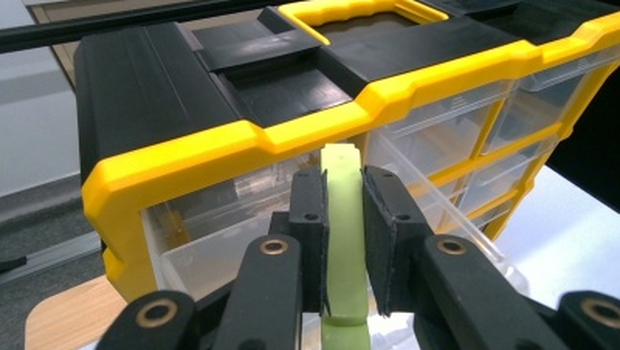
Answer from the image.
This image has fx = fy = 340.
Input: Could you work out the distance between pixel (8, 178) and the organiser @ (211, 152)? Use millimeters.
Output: 1481 mm.
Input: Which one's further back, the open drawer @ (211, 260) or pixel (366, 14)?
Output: Pixel (366, 14).
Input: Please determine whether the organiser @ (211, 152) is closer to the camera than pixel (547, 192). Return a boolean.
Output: True
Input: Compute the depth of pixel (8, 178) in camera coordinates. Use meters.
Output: 1.186 m.
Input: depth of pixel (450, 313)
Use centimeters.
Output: 5.8 cm.
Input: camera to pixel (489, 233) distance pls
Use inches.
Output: 17.7 in.
